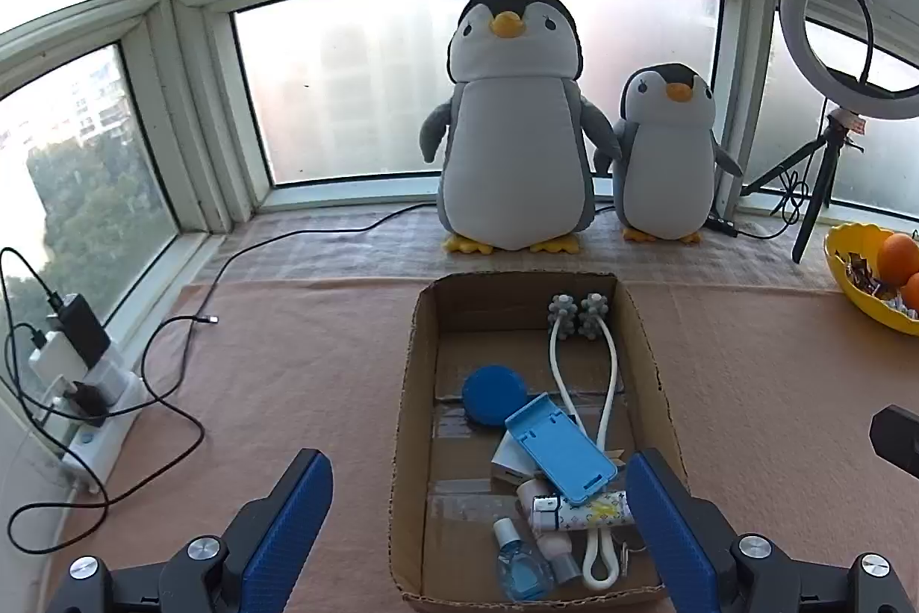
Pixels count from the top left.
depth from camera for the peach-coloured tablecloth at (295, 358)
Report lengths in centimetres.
41.1 centimetres

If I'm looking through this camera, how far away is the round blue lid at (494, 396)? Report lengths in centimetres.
34.6 centimetres

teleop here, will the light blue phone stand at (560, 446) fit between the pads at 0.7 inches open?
no

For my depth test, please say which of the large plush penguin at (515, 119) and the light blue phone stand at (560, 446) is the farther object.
the large plush penguin

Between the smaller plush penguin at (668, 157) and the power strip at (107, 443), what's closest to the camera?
the power strip

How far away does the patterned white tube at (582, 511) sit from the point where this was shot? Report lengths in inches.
10.2 inches

